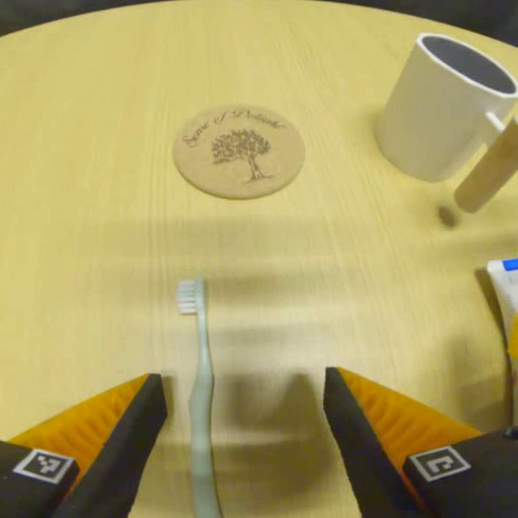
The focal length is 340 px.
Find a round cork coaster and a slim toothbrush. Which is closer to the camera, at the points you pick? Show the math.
Round cork coaster: pixel (238, 146), depth ≈ 26.5 cm
Slim toothbrush: pixel (190, 291), depth ≈ 20.9 cm
Depths: 20.9 < 26.5
Answer: slim toothbrush
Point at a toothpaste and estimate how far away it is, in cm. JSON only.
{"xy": [517, 281], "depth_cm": 18.2}
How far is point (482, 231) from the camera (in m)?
0.232
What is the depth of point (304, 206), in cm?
24.1
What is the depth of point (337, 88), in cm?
31.1
